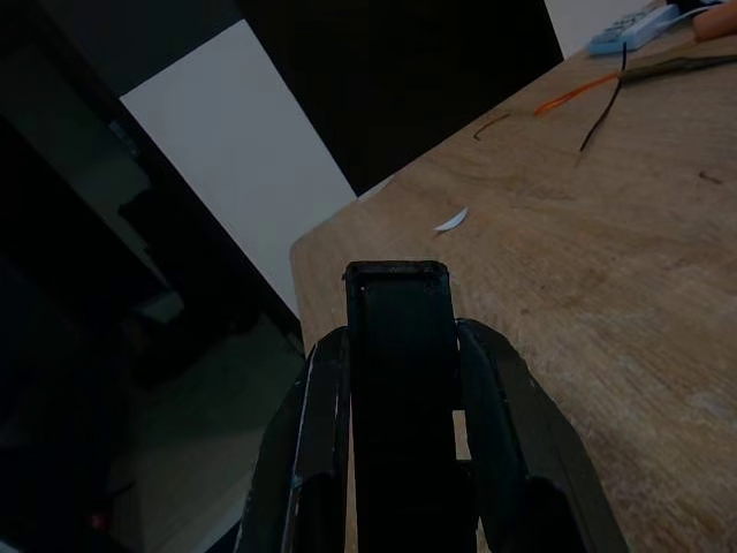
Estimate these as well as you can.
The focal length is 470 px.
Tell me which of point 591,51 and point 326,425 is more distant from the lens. Point 591,51.
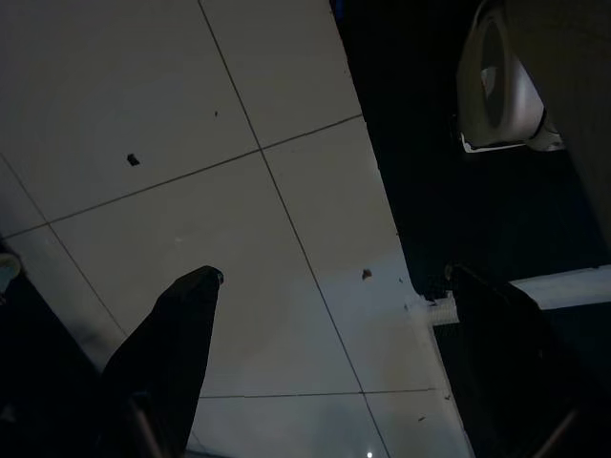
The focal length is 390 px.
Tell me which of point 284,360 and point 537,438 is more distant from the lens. Point 284,360.
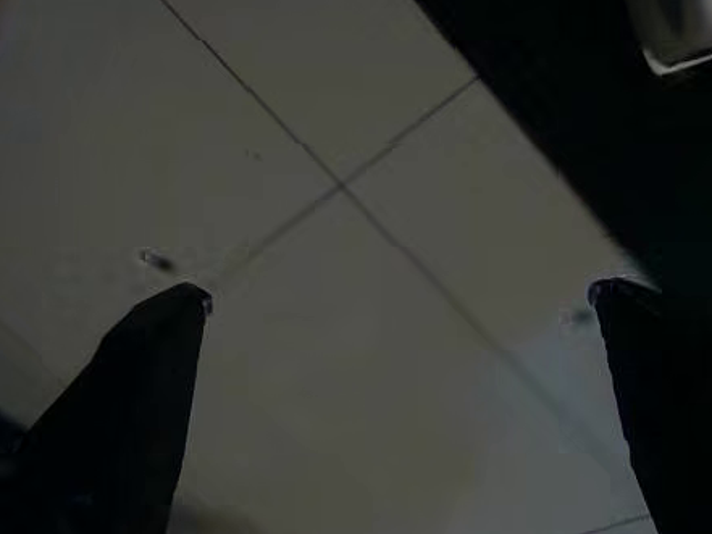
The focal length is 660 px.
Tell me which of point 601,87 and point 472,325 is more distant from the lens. Point 472,325.
